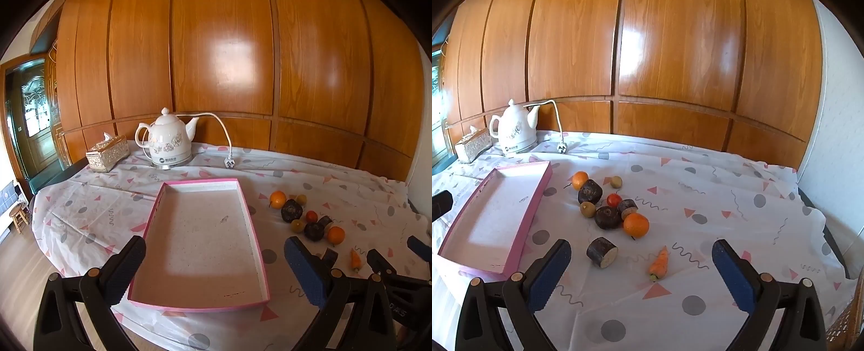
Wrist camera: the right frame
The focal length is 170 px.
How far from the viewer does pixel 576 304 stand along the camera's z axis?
0.146 metres

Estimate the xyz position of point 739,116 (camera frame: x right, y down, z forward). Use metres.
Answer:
(0.305, -0.204, 0.494)

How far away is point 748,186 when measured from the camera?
407 millimetres

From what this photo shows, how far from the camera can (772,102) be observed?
438 mm

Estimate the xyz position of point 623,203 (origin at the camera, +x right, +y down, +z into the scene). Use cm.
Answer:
(-4.1, 4.6, 28.1)

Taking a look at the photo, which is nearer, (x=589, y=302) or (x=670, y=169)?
(x=589, y=302)

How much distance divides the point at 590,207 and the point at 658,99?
401mm

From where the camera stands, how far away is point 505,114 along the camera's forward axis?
1.359ft

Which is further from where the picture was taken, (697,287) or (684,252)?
(684,252)

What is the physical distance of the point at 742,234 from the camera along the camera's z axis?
27.7 cm

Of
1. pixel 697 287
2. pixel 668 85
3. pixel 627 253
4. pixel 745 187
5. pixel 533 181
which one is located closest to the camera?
pixel 697 287

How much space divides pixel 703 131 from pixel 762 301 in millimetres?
549

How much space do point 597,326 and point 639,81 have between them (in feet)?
1.900

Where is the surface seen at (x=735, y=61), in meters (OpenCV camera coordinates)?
(0.276, -0.361, 0.402)

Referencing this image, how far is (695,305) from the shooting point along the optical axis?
0.163 metres

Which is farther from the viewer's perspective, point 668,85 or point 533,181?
point 668,85

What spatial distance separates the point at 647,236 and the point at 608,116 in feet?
1.431

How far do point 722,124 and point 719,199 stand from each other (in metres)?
0.281

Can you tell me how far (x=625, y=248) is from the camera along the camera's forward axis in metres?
0.237

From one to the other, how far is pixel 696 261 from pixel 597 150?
0.422 meters

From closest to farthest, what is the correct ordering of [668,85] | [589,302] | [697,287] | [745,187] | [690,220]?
[589,302], [697,287], [690,220], [745,187], [668,85]

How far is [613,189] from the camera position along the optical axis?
14.24 inches

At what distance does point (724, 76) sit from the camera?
17.10 inches
